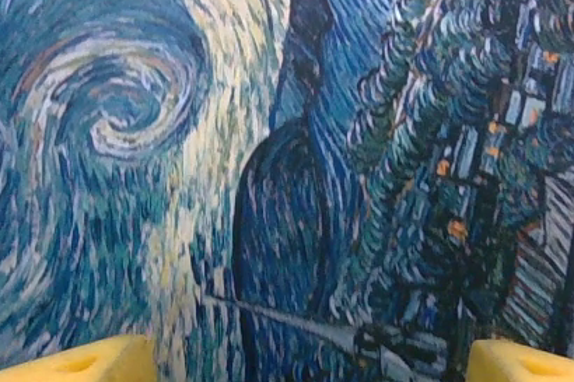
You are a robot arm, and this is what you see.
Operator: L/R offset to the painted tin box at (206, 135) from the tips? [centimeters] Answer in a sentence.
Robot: I'd say 2.1 cm to the left.
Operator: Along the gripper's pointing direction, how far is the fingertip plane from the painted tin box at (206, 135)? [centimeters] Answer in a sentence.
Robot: The painted tin box at (206, 135) is 3.0 cm ahead.
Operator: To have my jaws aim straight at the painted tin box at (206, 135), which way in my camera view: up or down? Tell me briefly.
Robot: Up, in the camera frame.
